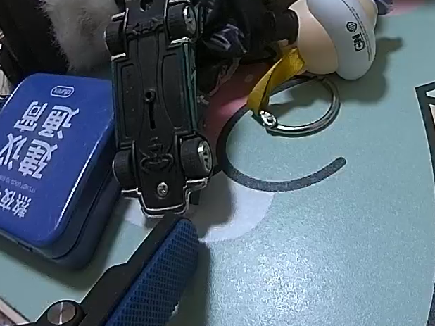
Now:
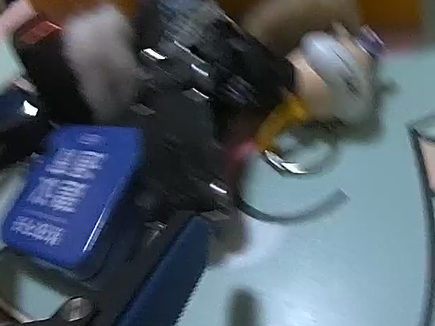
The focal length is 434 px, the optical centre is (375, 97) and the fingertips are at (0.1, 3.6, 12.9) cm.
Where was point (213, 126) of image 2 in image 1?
[198, 77]
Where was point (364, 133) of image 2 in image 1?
[368, 93]
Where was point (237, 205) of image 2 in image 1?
[223, 170]
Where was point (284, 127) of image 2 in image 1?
[279, 83]
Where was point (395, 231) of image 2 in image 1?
[401, 205]
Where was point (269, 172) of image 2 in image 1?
[260, 133]
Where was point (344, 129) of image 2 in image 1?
[346, 88]
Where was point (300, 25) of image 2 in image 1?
out of view
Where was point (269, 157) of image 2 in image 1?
[261, 116]
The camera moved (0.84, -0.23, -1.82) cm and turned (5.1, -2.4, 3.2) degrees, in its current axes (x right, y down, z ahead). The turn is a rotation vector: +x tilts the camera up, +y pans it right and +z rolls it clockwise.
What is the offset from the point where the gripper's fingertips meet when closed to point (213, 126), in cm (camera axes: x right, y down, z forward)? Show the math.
In image 1: (198, 77)
Lens distortion: too large to triangulate
Depth by eye ≈ 15.5 cm
Right of the camera ≈ -6.1 cm
Down from the camera ≈ 1.1 cm
Offset = (right, down, depth) - fingertips = (-6.1, 1.1, 15.5) - (0.1, 3.6, 12.9) = (-6.2, -2.5, 2.6) cm
Between the fingers? no
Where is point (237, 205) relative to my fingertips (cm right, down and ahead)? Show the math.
In image 1: (223, 170)
Lens distortion: too large to triangulate
Depth by eye ≈ 16.0 cm
Right of the camera ≈ -5.4 cm
Down from the camera ≈ 4.3 cm
Offset = (right, down, depth) - fingertips = (-5.4, 4.3, 16.0) - (0.1, 3.6, 12.9) = (-5.5, 0.7, 3.1) cm
Between the fingers? no
